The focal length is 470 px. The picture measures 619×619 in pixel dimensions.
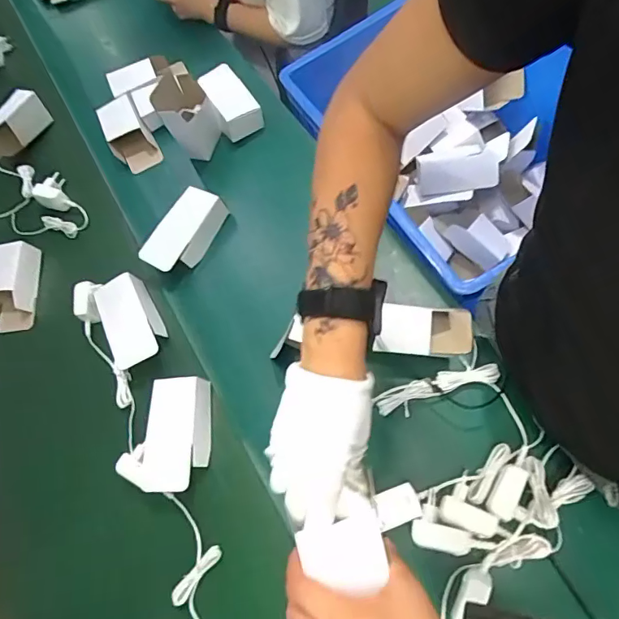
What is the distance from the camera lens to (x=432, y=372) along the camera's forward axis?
600 mm

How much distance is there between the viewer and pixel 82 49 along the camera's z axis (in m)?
1.106

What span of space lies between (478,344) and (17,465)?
75.1cm

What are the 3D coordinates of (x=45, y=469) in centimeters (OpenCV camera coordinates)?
(-44.3, 26.8, 78.2)

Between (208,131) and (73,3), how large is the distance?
67.0cm

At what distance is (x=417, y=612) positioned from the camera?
307 mm

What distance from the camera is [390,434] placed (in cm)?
59.1

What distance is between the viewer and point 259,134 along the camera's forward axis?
2.744 ft

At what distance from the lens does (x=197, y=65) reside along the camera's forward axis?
3.485ft

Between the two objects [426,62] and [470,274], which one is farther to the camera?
[470,274]

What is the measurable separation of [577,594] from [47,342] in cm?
82.8

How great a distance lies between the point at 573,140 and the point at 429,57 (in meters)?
0.151

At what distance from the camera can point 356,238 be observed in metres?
0.344

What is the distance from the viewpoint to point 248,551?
0.573 metres

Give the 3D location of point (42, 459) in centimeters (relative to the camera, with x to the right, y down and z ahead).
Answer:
(-45.0, 25.3, 78.4)

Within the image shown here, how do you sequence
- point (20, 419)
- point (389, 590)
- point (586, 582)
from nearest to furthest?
point (389, 590), point (586, 582), point (20, 419)

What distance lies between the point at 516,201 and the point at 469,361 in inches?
17.69

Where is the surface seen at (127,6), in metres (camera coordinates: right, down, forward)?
(-0.401, -0.666, 1.022)

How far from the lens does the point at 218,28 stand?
0.962 meters

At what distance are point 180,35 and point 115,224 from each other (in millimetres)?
462

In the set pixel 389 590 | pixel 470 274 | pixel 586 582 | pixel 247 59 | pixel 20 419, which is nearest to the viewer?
pixel 389 590

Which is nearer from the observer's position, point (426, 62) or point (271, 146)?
point (426, 62)

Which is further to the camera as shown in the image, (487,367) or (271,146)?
(271,146)
